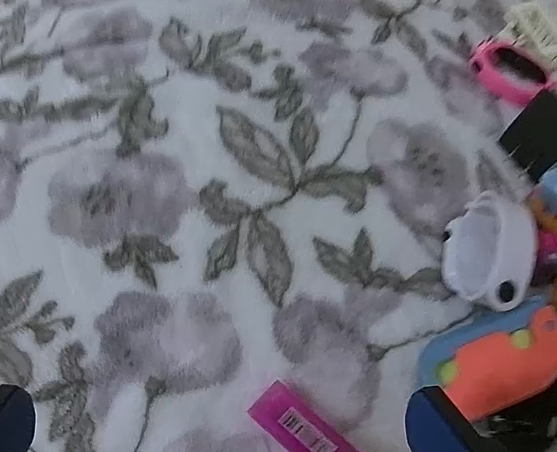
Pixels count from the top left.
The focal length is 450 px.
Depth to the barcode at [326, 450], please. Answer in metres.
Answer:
0.164
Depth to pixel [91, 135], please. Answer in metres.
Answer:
0.226
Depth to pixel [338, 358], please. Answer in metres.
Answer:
0.191
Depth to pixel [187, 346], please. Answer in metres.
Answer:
0.186
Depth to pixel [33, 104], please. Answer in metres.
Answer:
0.232
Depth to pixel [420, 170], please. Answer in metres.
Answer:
0.238
